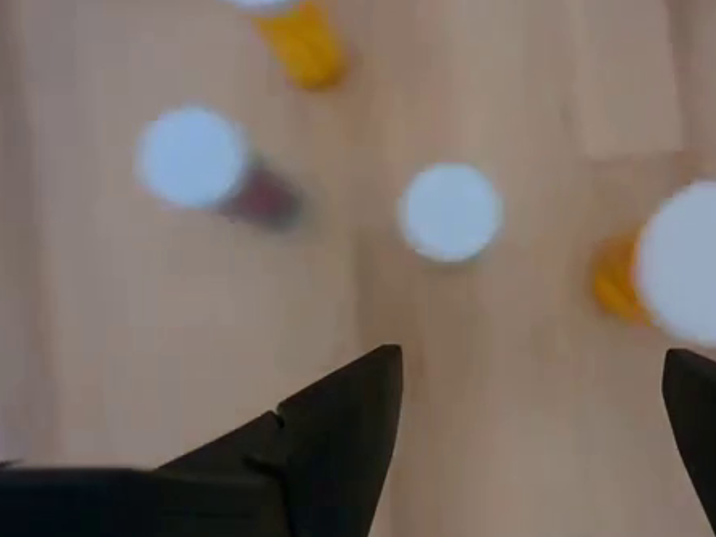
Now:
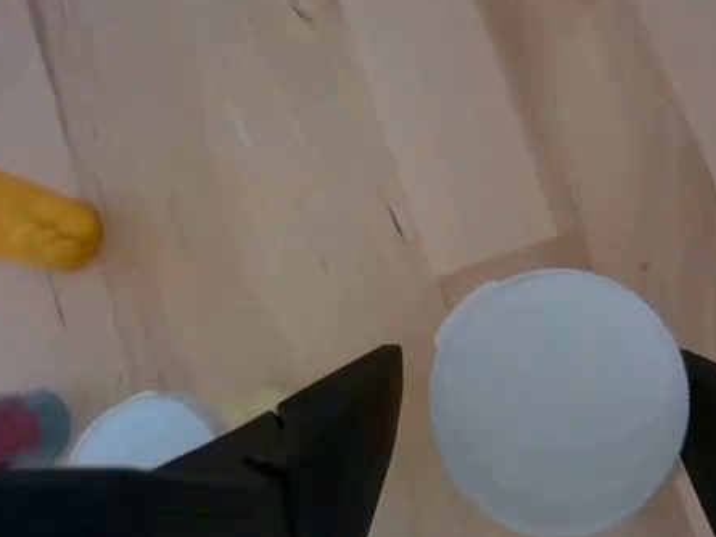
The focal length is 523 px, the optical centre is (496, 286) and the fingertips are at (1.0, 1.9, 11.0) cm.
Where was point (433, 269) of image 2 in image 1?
[589, 153]
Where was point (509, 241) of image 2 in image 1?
[648, 146]
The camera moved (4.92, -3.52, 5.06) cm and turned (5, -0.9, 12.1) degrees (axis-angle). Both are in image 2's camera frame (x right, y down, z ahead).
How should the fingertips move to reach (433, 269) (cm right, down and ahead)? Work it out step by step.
Same point in image 1: (589, 153)
Lens distortion: small
Without the rotation = (589, 153) rotated by (-5, 0.9, -12.1) degrees = (571, 183)
Shift in x = 571 - 433 = 138 px
Pixels from centre = 571 - 496 = 75 px
Depth = (focal length * move right - pixels from centre * move ahead) / shift = (523 * 4.92 - 75 * 5.06) / 138 = (2573.16 - 379.5) / 138 = 2193.66 / 138 = 15.9 cm
Right of the camera = (x - centre x) * depth / focal length = (433 - 496) * 15.9 / 523 = -1.9 cm
Down from the camera = (y - centre y) * depth / focal length = (269 - 286) * 15.9 / 523 = -0.5 cm
From the fingertips = (right, down, depth) - fingertips = (-1.9, -0.5, 15.9) - (1.0, 1.9, 11.0) = (-2.9, -2.4, 4.9) cm
Would closing now pinch that exact spot? no
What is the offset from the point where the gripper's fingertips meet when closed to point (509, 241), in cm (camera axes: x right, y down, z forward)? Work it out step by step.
Same point in image 1: (648, 146)
Lens distortion: small
Without the rotation = (648, 146) rotated by (-5, 0.9, -12.1) degrees = (626, 164)
Shift in x = 626 - 509 = 117 px
Pixels from centre = 626 - 496 = 130 px
Depth = (focal length * move right - pixels from centre * move ahead) / shift = (523 * 4.92 - 130 * 5.06) / 117 = (2573.16 - 657.8) / 117 = 1915.36 / 117 = 16.4 cm
Right of the camera = (x - centre x) * depth / focal length = (509 - 496) * 16.4 / 523 = 0.4 cm
Down from the camera = (y - centre y) * depth / focal length = (241 - 286) * 16.4 / 523 = -1.4 cm
From the fingertips = (right, down, depth) - fingertips = (0.4, -1.4, 16.4) - (1.0, 1.9, 11.0) = (-0.6, -3.3, 5.4) cm
Would closing now pinch that exact spot? no
